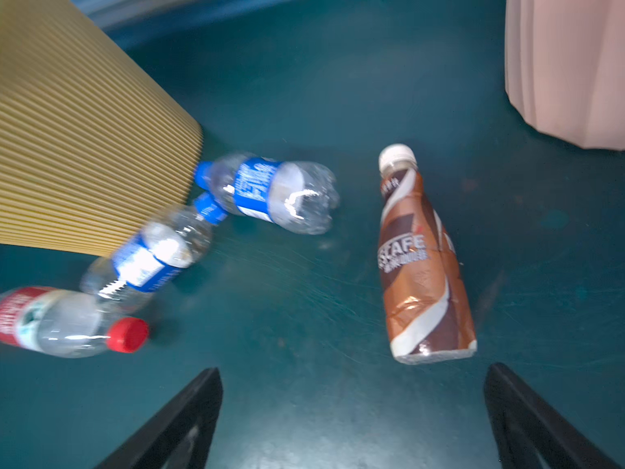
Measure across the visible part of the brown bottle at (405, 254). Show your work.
Real span ≈ 5.5 cm
Opposite edges: (378, 259), (453, 246)
Apparent span = √((453 − 378)² + (259 − 246)²) = 76 px
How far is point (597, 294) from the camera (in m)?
0.197
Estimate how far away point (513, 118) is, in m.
0.252
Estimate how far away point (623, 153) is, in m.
0.217
